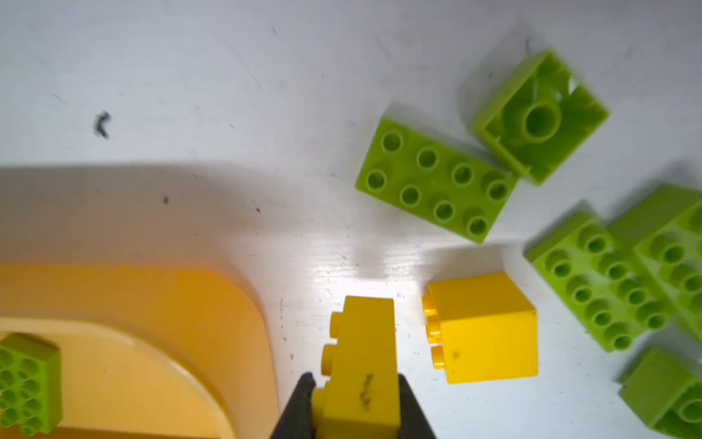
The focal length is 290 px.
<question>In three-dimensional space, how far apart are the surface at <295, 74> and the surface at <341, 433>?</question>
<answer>Around 12.5 centimeters.</answer>
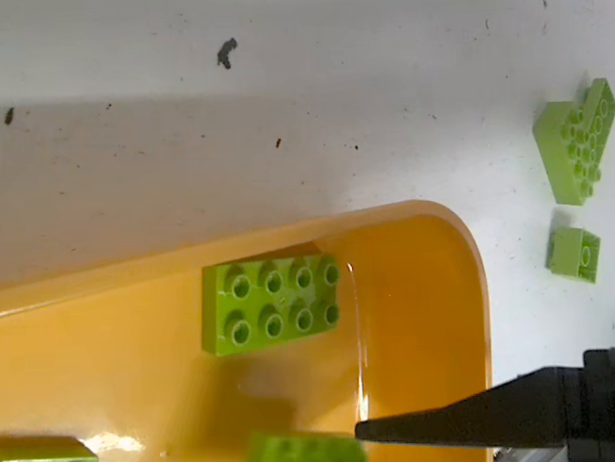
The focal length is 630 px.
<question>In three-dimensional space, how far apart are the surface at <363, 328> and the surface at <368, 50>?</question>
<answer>Around 12.6 centimeters.</answer>
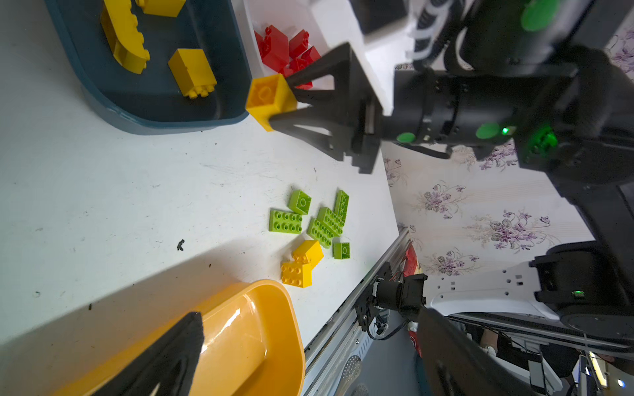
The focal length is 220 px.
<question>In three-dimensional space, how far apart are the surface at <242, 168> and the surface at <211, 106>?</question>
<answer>Around 8.8 centimeters.</answer>
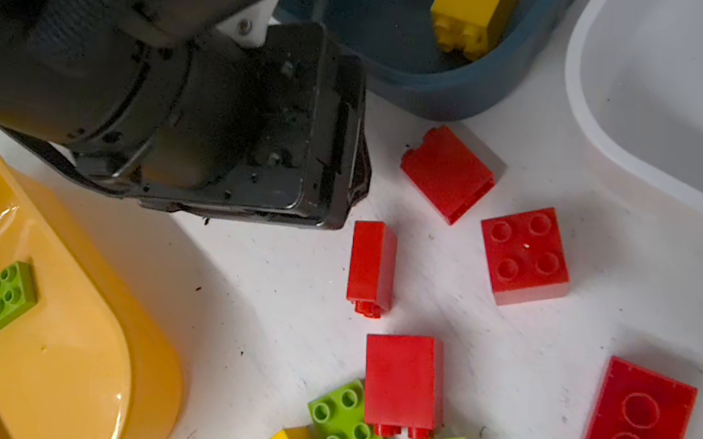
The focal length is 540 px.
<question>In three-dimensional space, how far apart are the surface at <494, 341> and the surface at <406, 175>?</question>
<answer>Around 9.2 centimeters.</answer>
